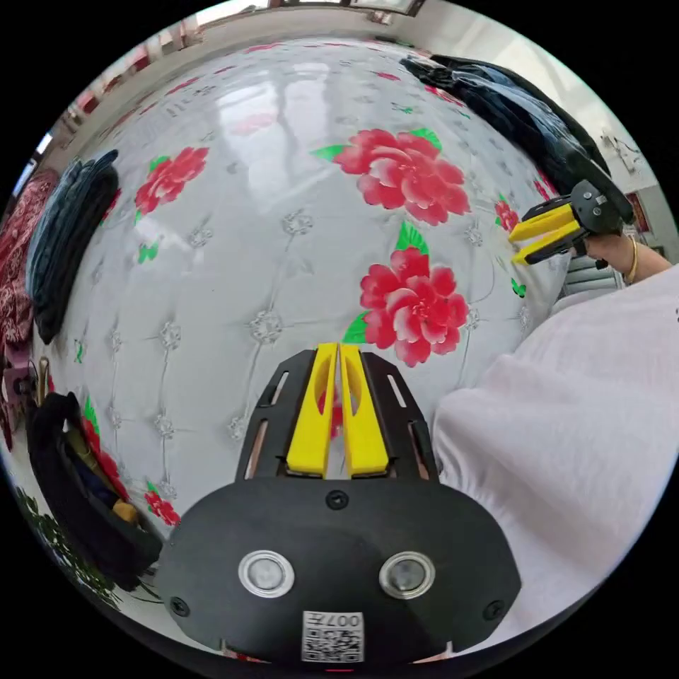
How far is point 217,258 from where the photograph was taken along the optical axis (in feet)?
0.811

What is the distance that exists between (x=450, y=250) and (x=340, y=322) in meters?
0.225

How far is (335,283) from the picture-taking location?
0.267 meters

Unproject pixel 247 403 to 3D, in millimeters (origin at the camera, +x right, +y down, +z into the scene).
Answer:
(-140, 83, 261)

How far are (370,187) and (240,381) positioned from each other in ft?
1.207

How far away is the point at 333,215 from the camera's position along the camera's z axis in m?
0.262

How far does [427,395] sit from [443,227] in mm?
281

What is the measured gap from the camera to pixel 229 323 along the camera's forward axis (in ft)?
0.835

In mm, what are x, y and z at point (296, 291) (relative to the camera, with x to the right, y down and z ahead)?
(-67, -76, 262)

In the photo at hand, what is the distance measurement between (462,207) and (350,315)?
31.3 centimetres

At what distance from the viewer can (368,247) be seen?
26.8 cm

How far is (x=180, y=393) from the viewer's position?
0.249 metres

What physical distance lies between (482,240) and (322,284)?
1.030 ft

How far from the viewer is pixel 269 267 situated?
0.257m

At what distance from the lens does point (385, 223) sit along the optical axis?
0.269 metres

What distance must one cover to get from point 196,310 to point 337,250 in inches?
8.98

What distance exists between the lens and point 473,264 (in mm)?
287

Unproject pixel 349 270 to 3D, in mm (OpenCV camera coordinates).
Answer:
(7, -106, 267)
